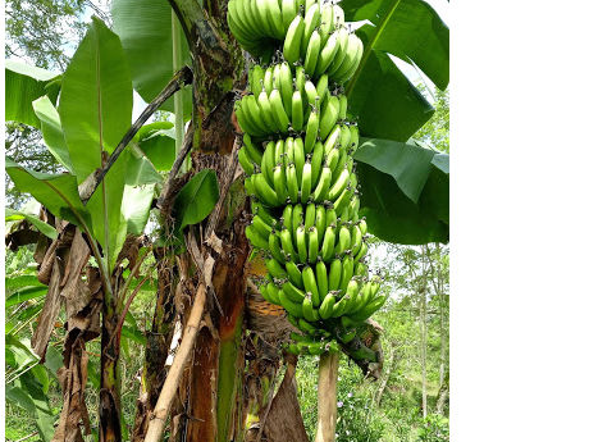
> What's the length of the vector from the bunch of green banana near (301, 156) to the large green banana leaf near (92, 146)?
Approx. 3.0 ft.
> Work out whether the bunch of green banana near (301, 156) or the large green banana leaf near (92, 146) is the more distant one.
The large green banana leaf.
> Depth reading at the spot at pixel (155, 58)?
Approx. 11.2 ft.
> How much distance separates the camera from the hanging dead leaf near (288, 436)?
Approx. 6.9 ft.
